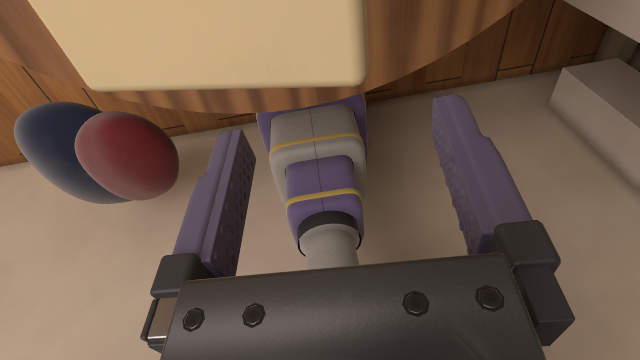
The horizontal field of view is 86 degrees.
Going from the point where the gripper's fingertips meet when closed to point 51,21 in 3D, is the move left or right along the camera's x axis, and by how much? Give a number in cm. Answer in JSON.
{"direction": "left", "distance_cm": 12.0}

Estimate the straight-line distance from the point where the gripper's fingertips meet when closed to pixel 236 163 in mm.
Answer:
39

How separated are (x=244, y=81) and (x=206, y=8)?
0.031 meters

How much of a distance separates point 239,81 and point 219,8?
30 millimetres

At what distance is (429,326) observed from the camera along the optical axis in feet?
0.197

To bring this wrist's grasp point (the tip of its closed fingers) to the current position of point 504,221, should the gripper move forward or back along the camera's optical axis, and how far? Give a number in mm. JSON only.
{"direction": "back", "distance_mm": 48}

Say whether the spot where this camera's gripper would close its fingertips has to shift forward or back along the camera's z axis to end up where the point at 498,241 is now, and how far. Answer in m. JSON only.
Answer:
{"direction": "back", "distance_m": 0.050}

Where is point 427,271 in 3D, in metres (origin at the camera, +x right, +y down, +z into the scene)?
(0.021, 0.018, 0.067)

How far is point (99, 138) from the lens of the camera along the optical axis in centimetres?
65.4

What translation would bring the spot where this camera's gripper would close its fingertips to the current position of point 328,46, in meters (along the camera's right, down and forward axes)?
(-0.003, -0.032, 0.000)

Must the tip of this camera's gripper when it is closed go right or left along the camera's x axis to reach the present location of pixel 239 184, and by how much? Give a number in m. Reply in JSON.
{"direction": "left", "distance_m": 0.034}

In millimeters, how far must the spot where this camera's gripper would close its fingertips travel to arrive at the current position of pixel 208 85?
66

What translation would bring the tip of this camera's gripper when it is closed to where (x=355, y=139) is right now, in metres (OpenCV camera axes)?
(0.066, -0.064, 0.564)

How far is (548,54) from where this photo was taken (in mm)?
1307

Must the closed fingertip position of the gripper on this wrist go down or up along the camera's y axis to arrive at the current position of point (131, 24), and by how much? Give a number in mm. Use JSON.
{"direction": "up", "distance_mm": 44}

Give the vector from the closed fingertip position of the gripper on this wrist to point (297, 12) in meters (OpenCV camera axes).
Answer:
(-0.014, -0.041, -0.007)

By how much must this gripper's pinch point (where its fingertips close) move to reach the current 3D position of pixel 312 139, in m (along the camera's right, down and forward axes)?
(-0.022, -0.064, 0.570)

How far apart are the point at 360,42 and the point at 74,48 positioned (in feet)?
0.418

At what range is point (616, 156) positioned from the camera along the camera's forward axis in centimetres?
97.1

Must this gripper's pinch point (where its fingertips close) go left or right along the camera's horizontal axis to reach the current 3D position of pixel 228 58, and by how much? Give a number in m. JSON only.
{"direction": "left", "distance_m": 0.044}
